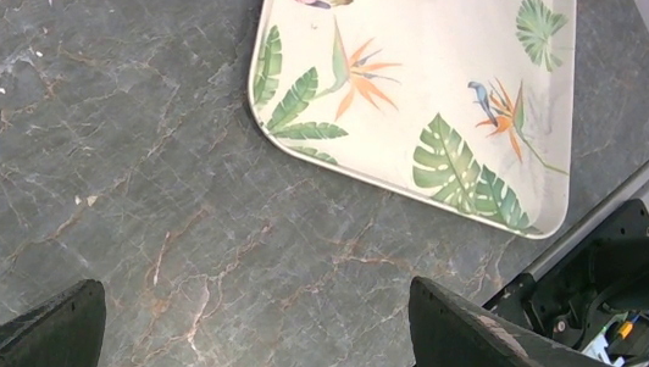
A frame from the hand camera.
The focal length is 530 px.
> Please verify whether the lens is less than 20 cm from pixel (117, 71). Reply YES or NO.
NO.
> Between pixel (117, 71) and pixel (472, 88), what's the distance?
It comes to 29.2 cm.
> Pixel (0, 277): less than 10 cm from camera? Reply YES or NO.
NO.
